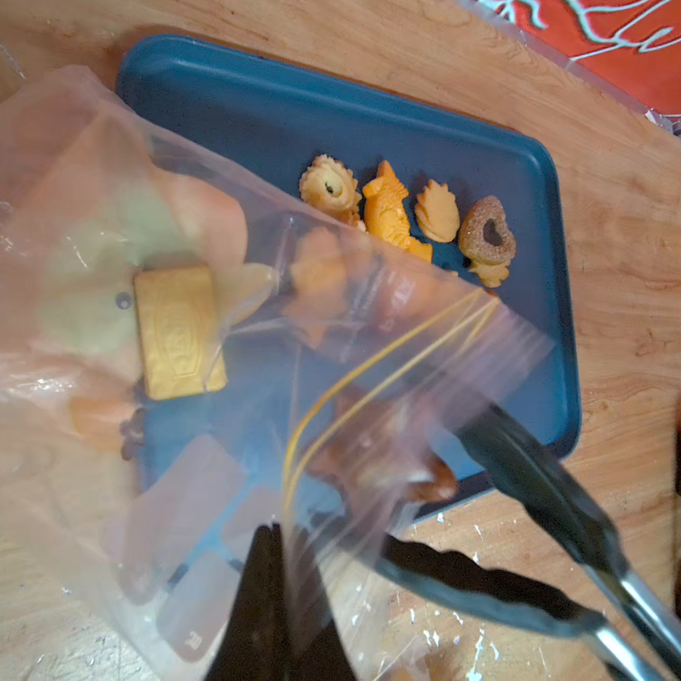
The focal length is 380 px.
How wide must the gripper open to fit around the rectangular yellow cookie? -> around 1.5 inches
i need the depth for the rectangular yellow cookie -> around 7.4 inches
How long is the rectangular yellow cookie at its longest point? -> around 2.4 inches
